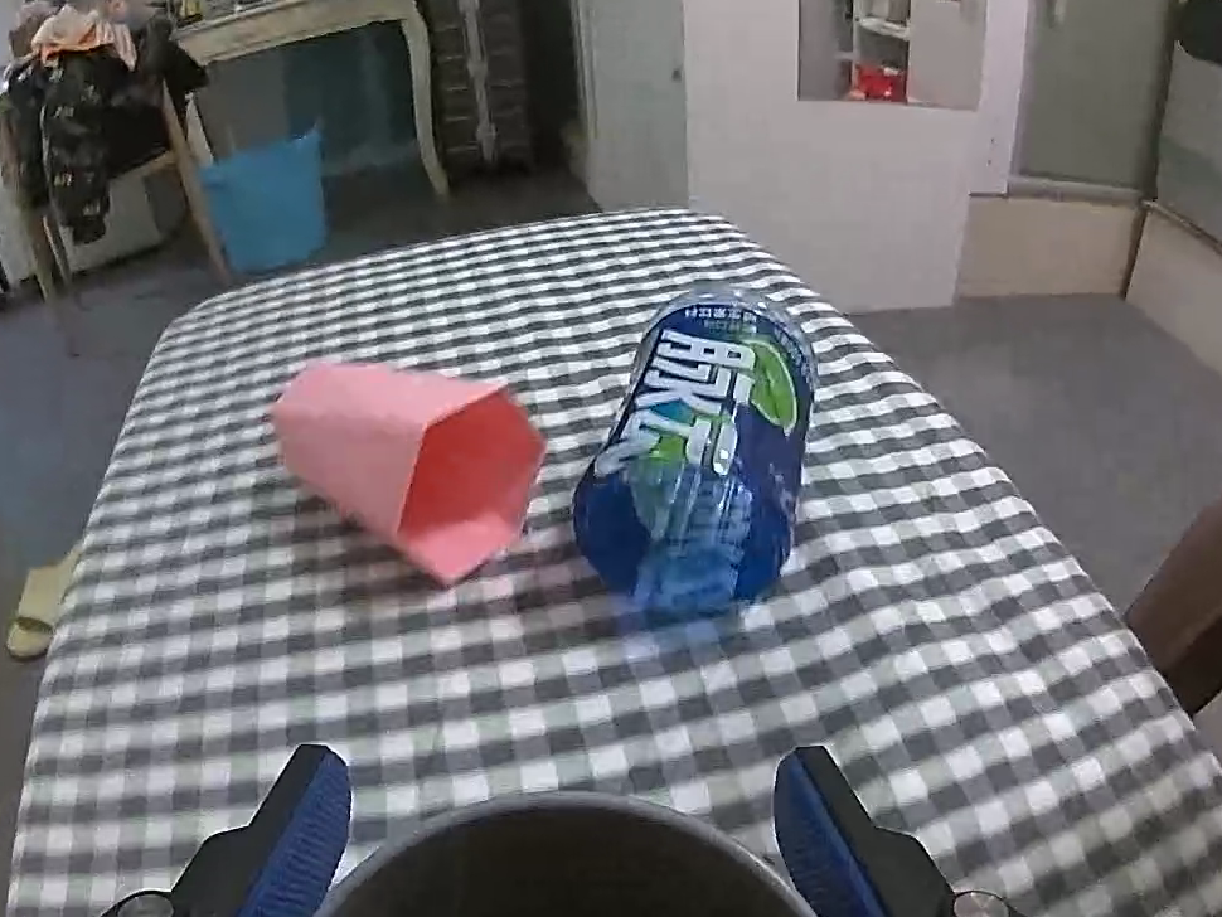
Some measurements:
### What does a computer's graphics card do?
It processes and renders images for the computer to show on a display.

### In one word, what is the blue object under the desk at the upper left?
Bucket

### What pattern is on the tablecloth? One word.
Checked

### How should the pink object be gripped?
Grip it gently across its sides, as it looks thin and could crush easily.

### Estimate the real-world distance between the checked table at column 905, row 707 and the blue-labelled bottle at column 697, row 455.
Best guess: 4.0 inches.

